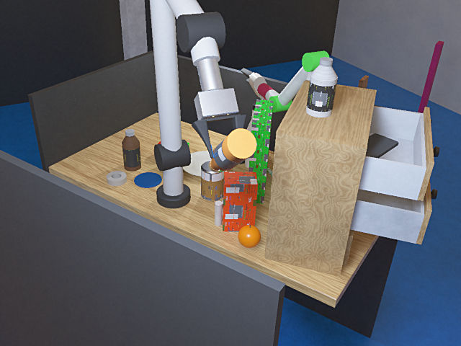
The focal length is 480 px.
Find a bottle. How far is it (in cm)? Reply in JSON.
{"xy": [322, 89], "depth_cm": 112.3}
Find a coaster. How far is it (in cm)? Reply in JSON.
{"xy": [148, 179], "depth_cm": 158.4}
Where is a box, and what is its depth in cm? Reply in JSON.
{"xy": [262, 144], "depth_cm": 138.6}
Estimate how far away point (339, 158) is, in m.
1.065
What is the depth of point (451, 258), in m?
2.518
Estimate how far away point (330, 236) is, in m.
1.178
